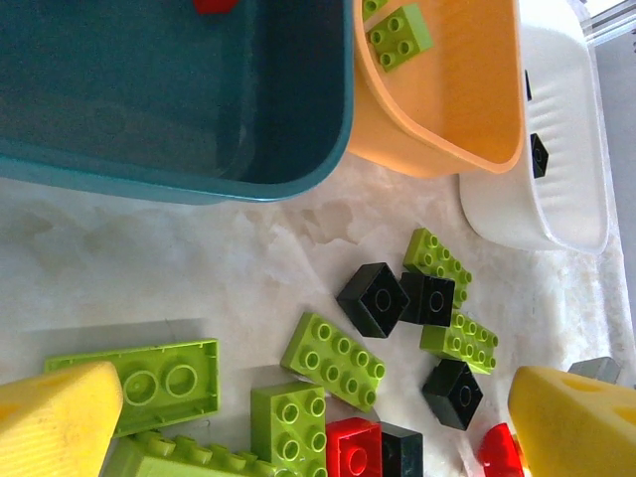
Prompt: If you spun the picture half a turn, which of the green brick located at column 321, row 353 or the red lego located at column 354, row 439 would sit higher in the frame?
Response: the red lego

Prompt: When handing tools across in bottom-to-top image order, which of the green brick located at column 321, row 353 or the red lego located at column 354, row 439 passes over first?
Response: the red lego

